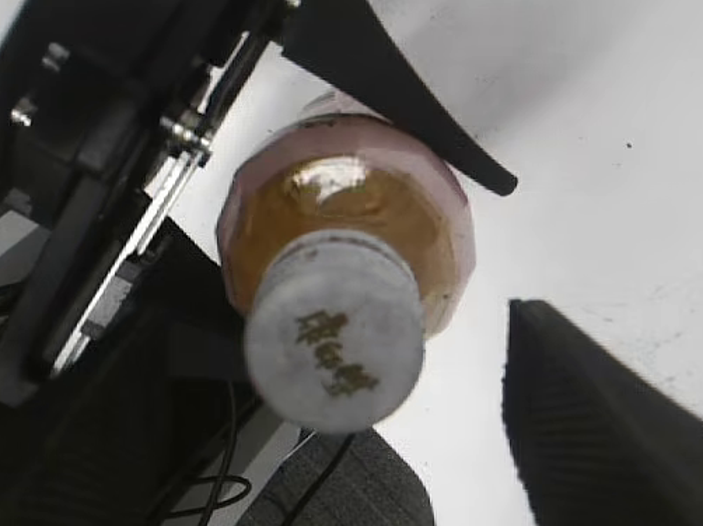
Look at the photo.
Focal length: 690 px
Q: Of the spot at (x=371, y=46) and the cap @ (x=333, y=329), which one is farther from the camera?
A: The spot at (x=371, y=46)
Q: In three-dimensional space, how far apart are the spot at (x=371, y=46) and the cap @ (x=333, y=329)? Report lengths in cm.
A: 7.2 centimetres
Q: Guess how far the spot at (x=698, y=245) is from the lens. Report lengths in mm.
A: 319 millimetres
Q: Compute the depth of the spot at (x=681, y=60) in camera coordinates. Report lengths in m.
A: 0.299 metres
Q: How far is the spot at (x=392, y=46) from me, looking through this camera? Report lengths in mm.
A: 153 millimetres
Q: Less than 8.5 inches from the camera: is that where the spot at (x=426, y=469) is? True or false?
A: False
